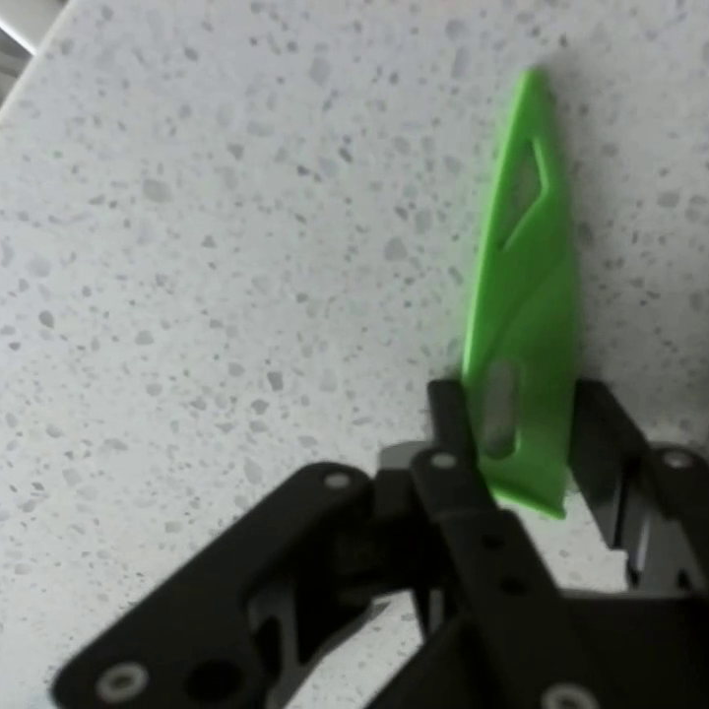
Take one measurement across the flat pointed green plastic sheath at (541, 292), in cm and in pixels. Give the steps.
Physical span ~ 2.4 cm
Opposite edges: (472, 287), (580, 295)
Apparent span = sqrt((580 - 472)**2 + (295 - 287)**2) = 108 px
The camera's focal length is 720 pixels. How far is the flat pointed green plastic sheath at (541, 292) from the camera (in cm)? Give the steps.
Distance = focal length * physical span / apparent span = 720 * 2.4 / 108 = 16.0 cm
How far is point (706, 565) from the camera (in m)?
0.09
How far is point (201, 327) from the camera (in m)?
0.16
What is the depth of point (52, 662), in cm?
21.9
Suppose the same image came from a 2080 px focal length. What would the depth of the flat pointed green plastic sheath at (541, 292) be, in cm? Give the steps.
Distance = focal length * physical span / apparent span = 2080 * 2.4 / 108 = 46.2 cm
